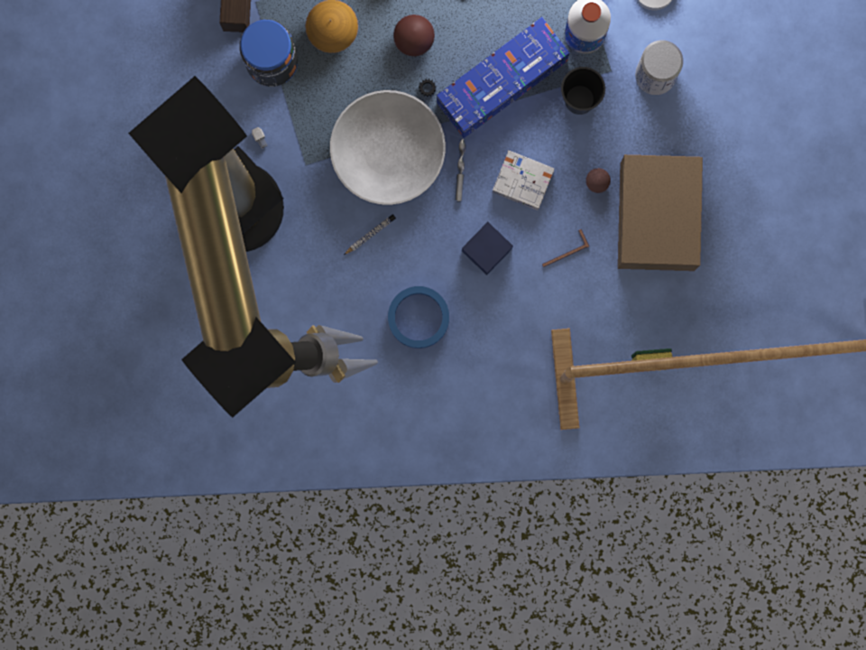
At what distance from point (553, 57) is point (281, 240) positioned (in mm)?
522

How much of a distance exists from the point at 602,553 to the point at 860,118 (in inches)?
46.60

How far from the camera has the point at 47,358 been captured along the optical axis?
3.709m

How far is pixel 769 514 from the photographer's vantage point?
4.555 metres

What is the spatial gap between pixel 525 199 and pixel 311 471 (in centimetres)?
55.0

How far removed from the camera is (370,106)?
3.714 meters

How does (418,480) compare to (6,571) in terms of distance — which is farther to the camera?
(6,571)

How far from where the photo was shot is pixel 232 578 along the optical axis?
4.550 metres

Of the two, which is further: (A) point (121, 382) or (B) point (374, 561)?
(B) point (374, 561)

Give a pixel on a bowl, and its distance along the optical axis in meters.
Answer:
(387, 147), 3.729 meters

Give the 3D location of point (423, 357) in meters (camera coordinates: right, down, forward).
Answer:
(-0.015, 0.053, 3.706)

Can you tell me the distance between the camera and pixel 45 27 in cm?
375.3

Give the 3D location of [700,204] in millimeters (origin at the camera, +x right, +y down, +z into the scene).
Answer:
(419, -189, 3635)

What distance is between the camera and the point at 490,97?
12.035 ft

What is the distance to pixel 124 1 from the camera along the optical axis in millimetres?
3756

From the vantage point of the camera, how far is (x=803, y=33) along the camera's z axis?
3.746 metres

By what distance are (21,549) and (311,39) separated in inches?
54.60
